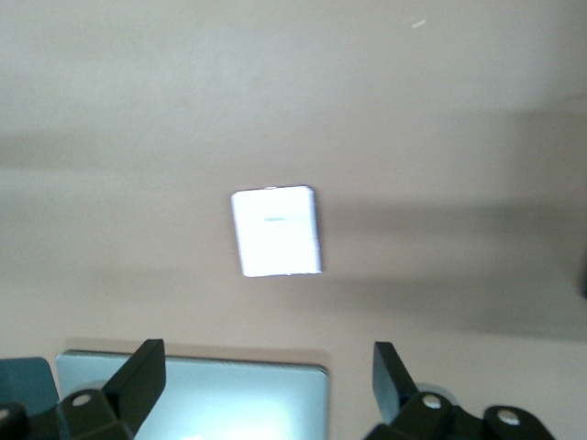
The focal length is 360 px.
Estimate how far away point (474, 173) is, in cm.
32.4
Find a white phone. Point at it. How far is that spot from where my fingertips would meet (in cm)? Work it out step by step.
Where the fingertips would meet: at (272, 350), depth ≈ 16.4 cm
White phone: at (276, 232), depth ≈ 35.2 cm
Ahead = object depth - fingertip depth = 35.2 - 16.4 = 18.8 cm
Right of the fingertips ≈ -0.8 cm
Down from the fingertips ≈ -4.9 cm
Straight-line distance = √(ahead² + right² + down²) = √(18.8² + (-0.8)² + (-4.9)²) = 19.4 cm
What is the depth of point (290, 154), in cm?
33.4
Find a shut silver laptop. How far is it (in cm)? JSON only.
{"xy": [193, 399], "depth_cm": 39.6}
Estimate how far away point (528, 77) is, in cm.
30.2
